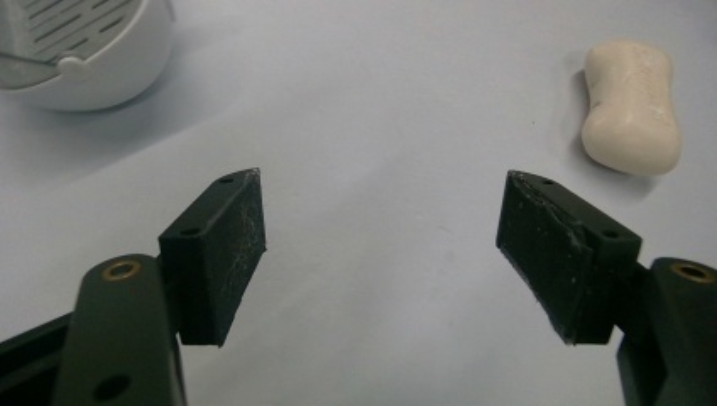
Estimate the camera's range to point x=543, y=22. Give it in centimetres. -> 26.7
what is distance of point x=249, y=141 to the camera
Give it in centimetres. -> 18.9
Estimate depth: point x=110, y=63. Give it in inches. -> 6.3
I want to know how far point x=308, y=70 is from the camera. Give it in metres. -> 0.217
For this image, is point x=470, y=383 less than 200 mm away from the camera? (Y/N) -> Y.
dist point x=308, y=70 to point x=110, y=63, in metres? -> 0.099
